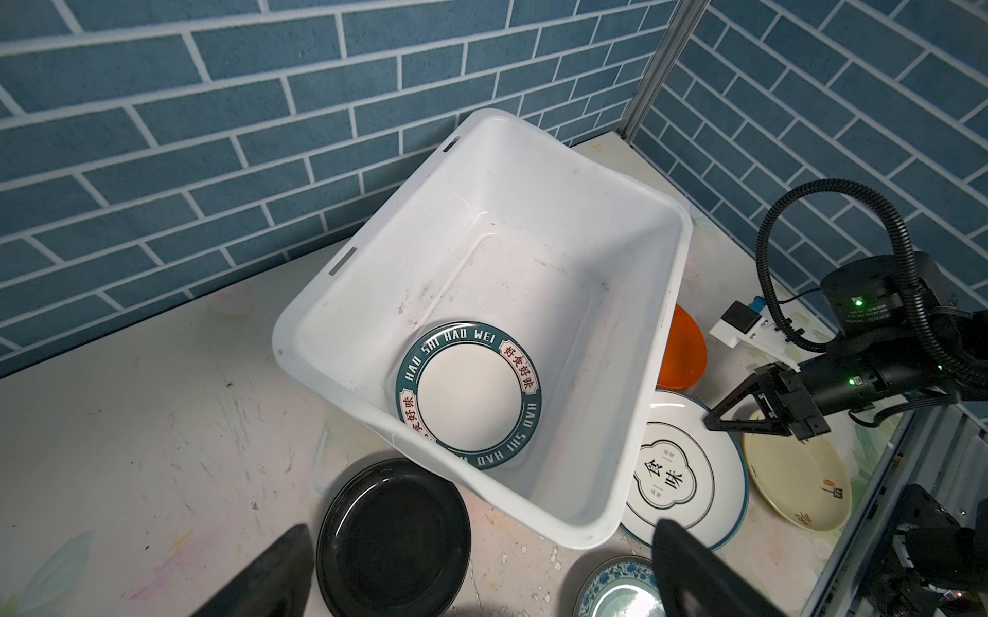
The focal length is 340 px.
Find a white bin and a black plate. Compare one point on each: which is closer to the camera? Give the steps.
White bin: at (516, 236), depth ≈ 56.4 cm
Black plate: at (392, 547), depth ≈ 35.1 cm
Compare the depths: 35.1 < 56.4
Closer to the camera: black plate
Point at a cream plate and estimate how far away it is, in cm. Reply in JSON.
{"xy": [797, 472], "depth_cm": 47.2}
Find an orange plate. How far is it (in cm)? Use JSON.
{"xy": [684, 361], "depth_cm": 50.9}
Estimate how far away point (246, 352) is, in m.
0.420
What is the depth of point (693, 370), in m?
0.500
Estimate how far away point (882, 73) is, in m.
0.492
